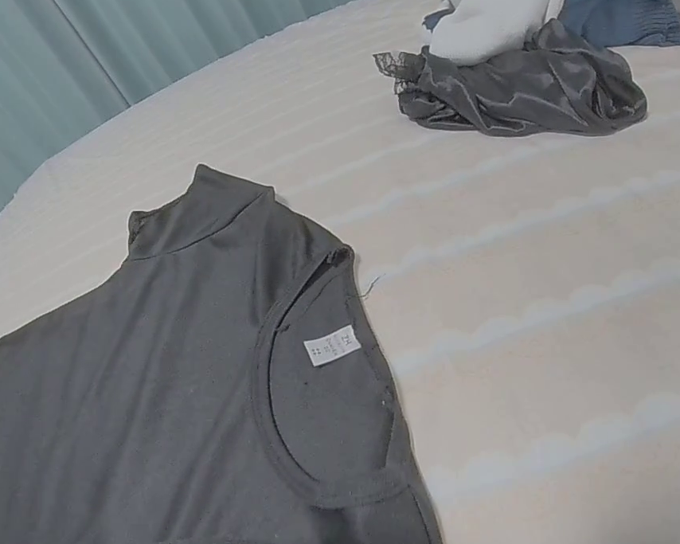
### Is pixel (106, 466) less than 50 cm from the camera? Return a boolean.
True

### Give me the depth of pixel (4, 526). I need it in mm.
212 mm.

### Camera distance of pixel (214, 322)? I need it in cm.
30.7 cm.

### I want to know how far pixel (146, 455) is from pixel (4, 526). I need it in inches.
6.0 in.

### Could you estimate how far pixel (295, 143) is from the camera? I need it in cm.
50.3 cm.

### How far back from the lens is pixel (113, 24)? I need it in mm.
1352 mm.

